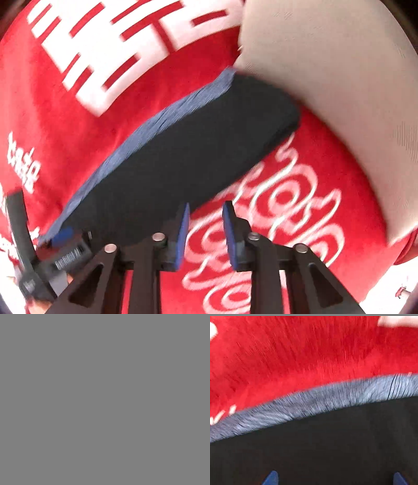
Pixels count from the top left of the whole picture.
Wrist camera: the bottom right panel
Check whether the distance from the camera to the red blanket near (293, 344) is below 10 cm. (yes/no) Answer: No.
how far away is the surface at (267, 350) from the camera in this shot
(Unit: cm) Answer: 12.6
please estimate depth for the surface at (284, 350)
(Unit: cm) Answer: 13.1
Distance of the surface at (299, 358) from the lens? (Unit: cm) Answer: 14.2
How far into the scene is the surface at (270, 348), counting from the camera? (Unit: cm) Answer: 12.6
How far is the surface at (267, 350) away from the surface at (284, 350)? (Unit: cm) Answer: 1.6
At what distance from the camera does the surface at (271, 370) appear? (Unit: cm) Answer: 14.8
